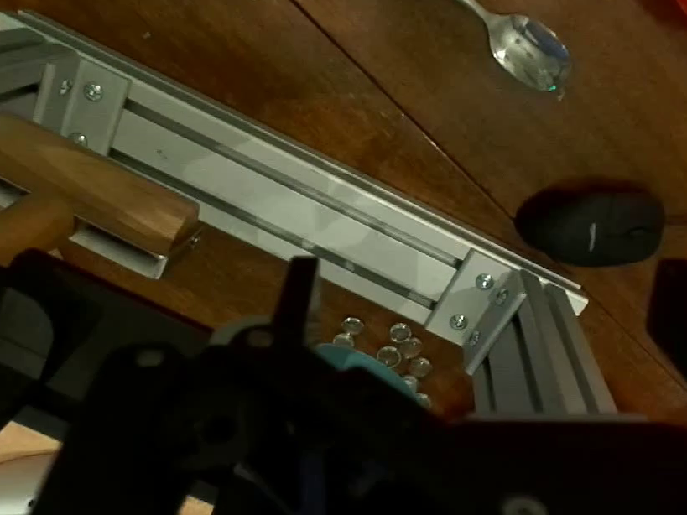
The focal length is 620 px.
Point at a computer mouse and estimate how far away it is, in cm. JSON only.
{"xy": [594, 226], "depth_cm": 45.7}
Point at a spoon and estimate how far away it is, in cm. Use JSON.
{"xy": [531, 54], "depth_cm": 42.9}
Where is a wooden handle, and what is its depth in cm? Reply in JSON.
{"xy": [132, 207], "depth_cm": 32.3}
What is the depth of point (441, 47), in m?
0.45
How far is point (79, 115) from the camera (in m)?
0.44
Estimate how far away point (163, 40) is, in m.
0.46
